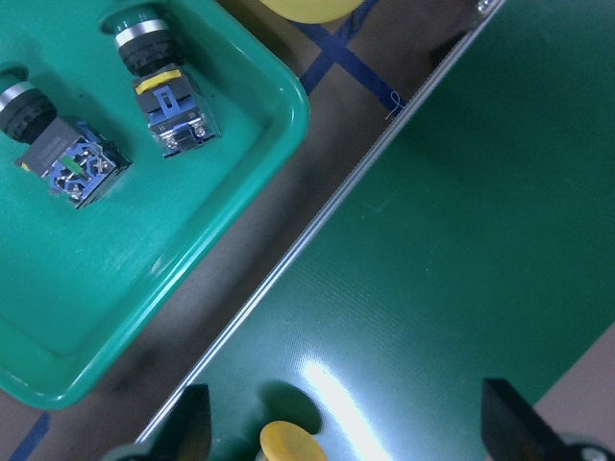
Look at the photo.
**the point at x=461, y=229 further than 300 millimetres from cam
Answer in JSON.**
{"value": false}

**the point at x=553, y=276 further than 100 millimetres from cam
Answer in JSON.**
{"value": true}

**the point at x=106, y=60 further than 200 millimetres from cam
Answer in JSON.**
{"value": true}

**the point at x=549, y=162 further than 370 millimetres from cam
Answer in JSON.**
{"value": false}

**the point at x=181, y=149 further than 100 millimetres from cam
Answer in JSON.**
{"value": true}

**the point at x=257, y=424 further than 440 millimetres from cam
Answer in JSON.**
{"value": false}

